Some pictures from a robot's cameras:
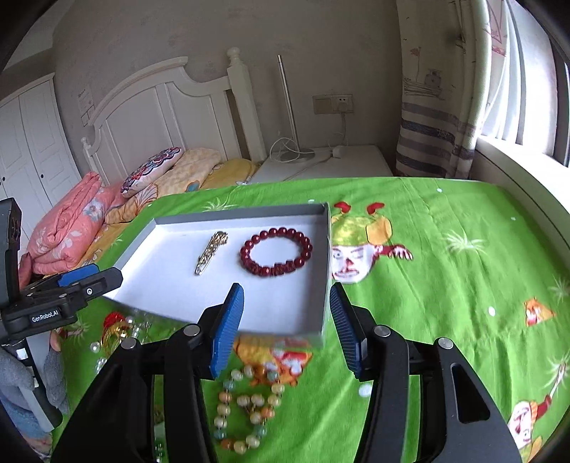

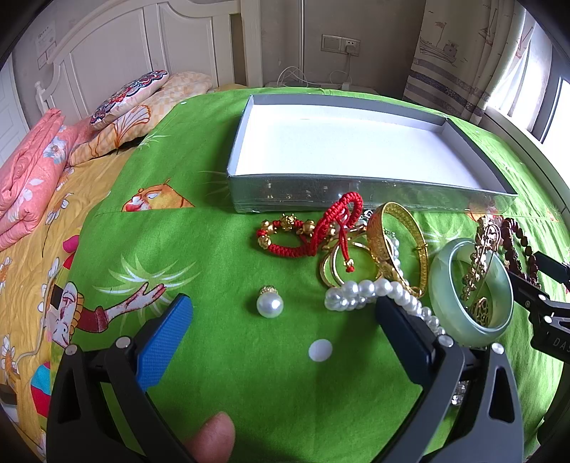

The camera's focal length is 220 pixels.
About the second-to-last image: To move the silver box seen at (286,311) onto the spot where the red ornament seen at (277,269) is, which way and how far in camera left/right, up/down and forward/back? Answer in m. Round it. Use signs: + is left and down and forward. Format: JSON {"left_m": 0.01, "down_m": -0.03, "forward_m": 0.03}
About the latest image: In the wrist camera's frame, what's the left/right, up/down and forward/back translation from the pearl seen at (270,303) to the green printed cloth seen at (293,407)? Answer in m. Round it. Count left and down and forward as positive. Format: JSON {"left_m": -0.01, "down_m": 0.05, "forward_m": -0.02}
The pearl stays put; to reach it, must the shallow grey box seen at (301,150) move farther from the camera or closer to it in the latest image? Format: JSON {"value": "closer"}
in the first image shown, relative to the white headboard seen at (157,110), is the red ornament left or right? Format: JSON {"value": "right"}
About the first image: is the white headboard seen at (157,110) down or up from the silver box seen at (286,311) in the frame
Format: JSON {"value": "up"}
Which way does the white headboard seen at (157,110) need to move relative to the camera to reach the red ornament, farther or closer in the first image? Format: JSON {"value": "closer"}
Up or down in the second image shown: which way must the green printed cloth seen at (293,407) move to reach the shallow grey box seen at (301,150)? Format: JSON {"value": "up"}
